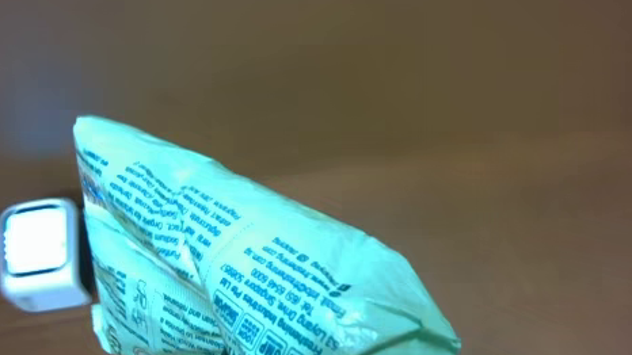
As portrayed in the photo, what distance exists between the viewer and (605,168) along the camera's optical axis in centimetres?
60.6

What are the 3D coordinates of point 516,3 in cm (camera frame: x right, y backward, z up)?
(20.2, -46.3, 17.6)

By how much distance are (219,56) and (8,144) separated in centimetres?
28.6

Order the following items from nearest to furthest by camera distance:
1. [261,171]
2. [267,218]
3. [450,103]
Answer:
[267,218], [450,103], [261,171]

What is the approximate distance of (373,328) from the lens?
7.0cm

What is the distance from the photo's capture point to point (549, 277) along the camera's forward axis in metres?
0.529

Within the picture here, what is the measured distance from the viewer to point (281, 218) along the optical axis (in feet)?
0.281

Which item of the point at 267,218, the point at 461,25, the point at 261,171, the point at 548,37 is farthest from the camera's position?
the point at 261,171

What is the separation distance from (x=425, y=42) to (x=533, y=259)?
29.1 centimetres

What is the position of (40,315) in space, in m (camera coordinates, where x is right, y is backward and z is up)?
(-0.357, -0.540, -0.178)

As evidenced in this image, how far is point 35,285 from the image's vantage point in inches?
19.63

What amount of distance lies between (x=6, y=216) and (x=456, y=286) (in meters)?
0.559

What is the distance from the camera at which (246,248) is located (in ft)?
0.262

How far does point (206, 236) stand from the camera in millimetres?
84

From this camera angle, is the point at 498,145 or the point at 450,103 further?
the point at 498,145

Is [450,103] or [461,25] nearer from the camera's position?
[461,25]

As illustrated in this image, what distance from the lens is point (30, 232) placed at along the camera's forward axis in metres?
0.515

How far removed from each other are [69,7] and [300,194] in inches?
13.75

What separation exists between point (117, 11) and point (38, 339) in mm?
412

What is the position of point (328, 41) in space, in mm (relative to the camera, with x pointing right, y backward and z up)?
(13, -462, 140)

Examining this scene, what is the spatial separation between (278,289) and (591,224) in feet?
1.981

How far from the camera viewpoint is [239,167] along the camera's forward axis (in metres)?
0.616

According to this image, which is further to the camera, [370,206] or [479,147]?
[479,147]
